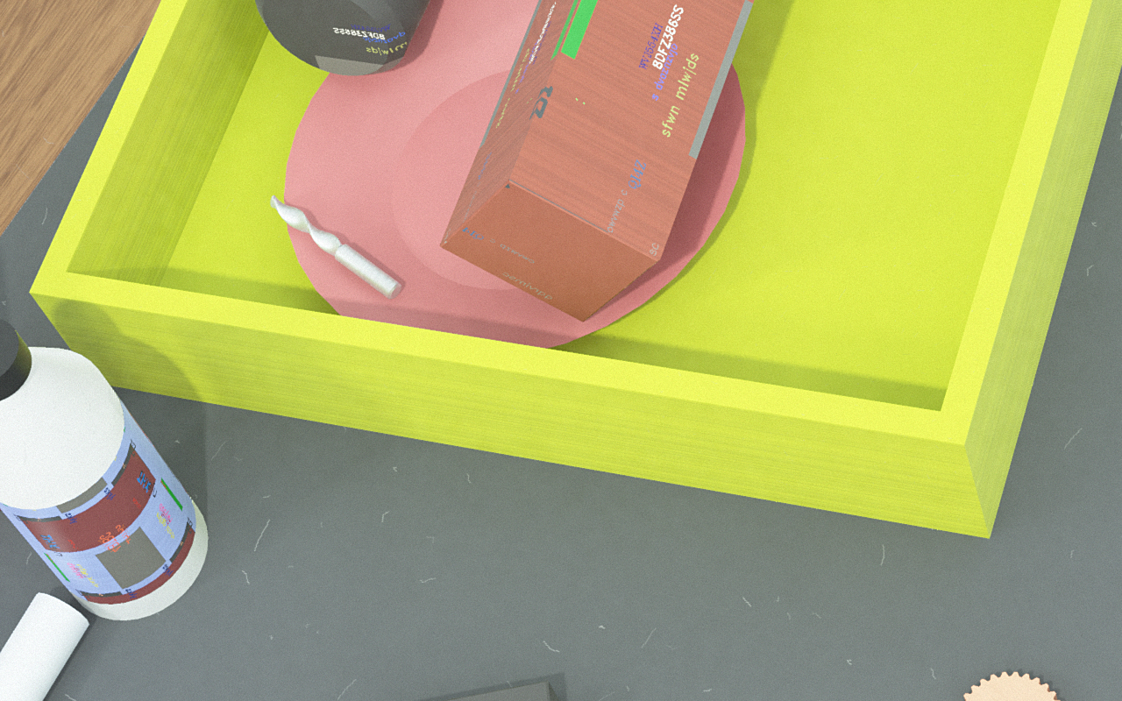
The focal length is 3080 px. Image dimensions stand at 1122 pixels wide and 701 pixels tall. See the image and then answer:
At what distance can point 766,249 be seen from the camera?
1286 millimetres

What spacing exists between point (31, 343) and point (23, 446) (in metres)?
0.197

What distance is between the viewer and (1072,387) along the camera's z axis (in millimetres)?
1221

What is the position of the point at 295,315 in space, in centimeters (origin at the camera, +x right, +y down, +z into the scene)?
(-10.7, -1.4, 123.8)

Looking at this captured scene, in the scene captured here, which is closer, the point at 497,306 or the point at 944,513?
the point at 944,513

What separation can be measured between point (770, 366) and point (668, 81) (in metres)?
0.125

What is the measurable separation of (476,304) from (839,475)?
19.2cm

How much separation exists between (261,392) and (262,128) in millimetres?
151

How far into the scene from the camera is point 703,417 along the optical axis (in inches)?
46.52

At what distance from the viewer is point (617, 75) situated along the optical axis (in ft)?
4.001

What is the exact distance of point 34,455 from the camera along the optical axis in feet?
3.839

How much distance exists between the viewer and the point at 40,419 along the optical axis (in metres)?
1.166

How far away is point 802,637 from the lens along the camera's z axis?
119.3 cm

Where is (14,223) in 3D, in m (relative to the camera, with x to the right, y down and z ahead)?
(-0.248, -0.057, 1.396)

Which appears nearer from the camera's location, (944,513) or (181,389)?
(944,513)

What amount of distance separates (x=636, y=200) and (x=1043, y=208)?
15.8 cm

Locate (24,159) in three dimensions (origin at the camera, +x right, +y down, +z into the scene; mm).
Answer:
(-404, -145, 2324)

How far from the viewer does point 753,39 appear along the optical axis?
1345 mm

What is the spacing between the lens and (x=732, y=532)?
4.017 feet

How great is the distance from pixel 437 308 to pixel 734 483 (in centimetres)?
15.8

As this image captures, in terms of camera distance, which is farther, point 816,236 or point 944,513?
point 816,236
